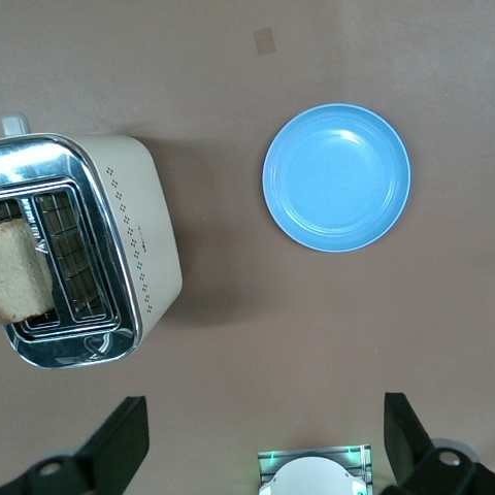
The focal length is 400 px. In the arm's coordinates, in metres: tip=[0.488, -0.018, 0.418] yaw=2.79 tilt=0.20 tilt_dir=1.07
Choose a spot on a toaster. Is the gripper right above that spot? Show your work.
Toaster: pixel (86, 191)
Where the gripper would land: (295, 212)
Offset right in the picture ≈ -0.198 m
Offset up in the picture ≈ 0.056 m
Picture right, in the arm's axes = (cos(yaw), sin(yaw)) = (cos(2.79), sin(2.79)) = (-0.939, 0.344)
Picture up, in the arm's axes = (-sin(yaw), cos(yaw)) = (-0.344, -0.939)
Move = offset right × picture right + offset up × picture up = -0.198 × (-0.939, 0.344) + 0.056 × (-0.344, -0.939) = (0.167, -0.121) m
Goal = tip + move = (0.488, -0.018) + (0.167, -0.121) = (0.655, -0.139) m
Distance to move = √(0.167² + (-0.121)²) = 0.206 m
Lined up (within 0.02 m)? 0.206 ≥ 0.02, so no
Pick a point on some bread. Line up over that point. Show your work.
Bread: pixel (5, 273)
Where the gripper would land: (295, 212)
Offset right in the picture ≈ -0.278 m
Offset up in the picture ≈ -0.019 m
Picture right, in the arm's axes = (cos(yaw), sin(yaw)) = (cos(2.79), sin(2.79)) = (-0.939, 0.344)
Picture up, in the arm's axes = (-sin(yaw), cos(yaw)) = (-0.344, -0.939)
Move = offset right × picture right + offset up × picture up = -0.278 × (-0.939, 0.344) + (-0.019) × (-0.344, -0.939) = (0.268, -0.078) m
Goal = tip + move = (0.488, -0.018) + (0.268, -0.078) = (0.756, -0.096) m
Distance to move = √(0.268² + (-0.078)²) = 0.279 m
Lined up already (within 0.02 m)? 0.279 ≥ 0.02, so no
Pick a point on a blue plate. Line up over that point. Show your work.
Blue plate: pixel (337, 164)
Where the gripper would land: (295, 212)
Offset right in the picture ≈ 0.059 m
Offset up in the picture ≈ 0.064 m
Picture right, in the arm's axes = (cos(yaw), sin(yaw)) = (cos(2.79), sin(2.79)) = (-0.939, 0.344)
Picture up, in the arm's axes = (-sin(yaw), cos(yaw)) = (-0.344, -0.939)
Move = offset right × picture right + offset up × picture up = 0.059 × (-0.939, 0.344) + 0.064 × (-0.344, -0.939) = (-0.077, -0.040) m
Goal = tip + move = (0.488, -0.018) + (-0.077, -0.040) = (0.411, -0.058) m
Distance to move = √((-0.077)² + (-0.040)²) = 0.087 m
Lined up already (within 0.02 m)? 0.087 ≥ 0.02, so no
